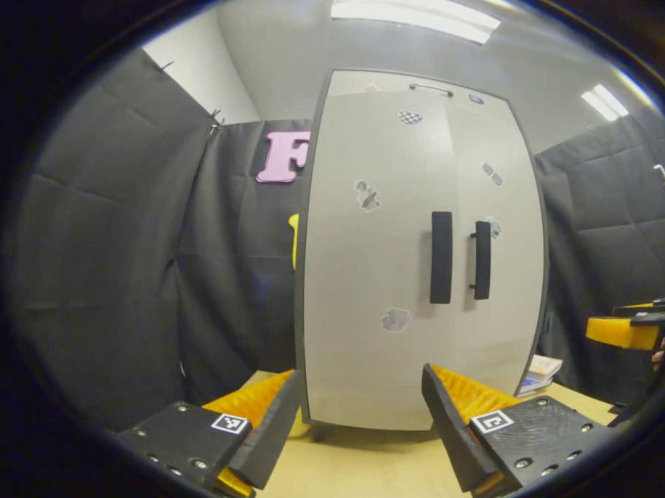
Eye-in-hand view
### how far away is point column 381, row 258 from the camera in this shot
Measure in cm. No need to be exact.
About 38 centimeters

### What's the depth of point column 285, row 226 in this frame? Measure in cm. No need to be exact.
About 101 centimeters

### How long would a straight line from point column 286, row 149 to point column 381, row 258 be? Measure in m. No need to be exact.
About 0.98 meters

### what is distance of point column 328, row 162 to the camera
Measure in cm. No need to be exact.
About 43 centimeters

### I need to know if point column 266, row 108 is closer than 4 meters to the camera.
Yes

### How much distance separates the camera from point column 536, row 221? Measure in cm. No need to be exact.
About 36 centimeters

